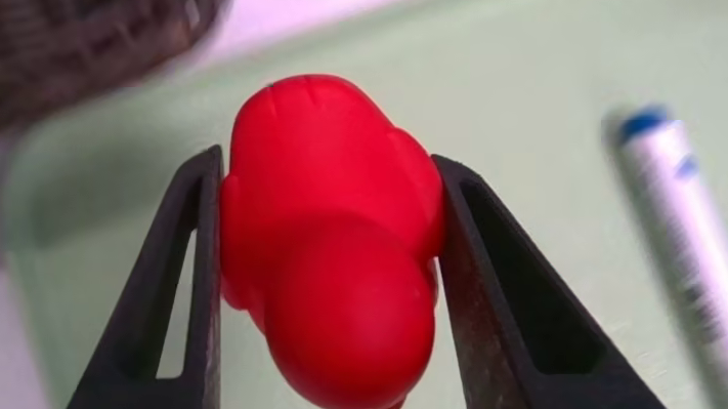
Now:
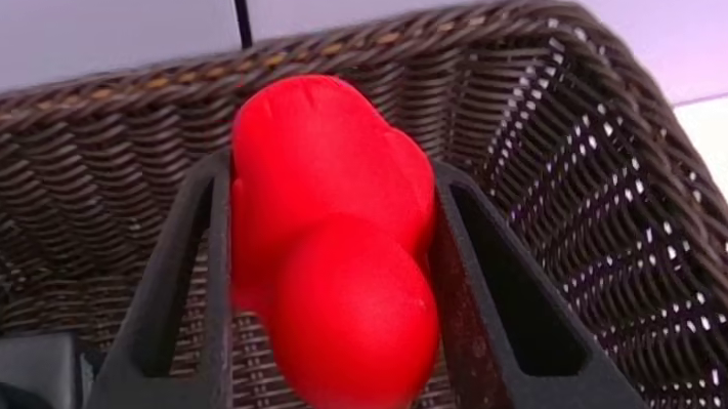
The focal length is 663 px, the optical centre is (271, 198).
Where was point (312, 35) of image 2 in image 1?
out of view
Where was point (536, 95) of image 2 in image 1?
out of view
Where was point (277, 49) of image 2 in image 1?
out of view
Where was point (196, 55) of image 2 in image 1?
out of view
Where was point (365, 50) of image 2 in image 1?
out of view
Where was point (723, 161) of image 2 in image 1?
out of view
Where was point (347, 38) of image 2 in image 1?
out of view
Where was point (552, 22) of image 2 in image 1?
out of view
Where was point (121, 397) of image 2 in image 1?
on the gripper
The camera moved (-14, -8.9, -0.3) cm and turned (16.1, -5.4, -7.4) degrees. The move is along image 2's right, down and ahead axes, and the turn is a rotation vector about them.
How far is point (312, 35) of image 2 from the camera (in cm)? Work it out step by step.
Same point in image 1: out of view, so can't triangulate
Depth ≈ 23.8 cm
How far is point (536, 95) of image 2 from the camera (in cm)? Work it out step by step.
Same point in image 1: out of view, so can't triangulate
Depth ≈ 25.5 cm
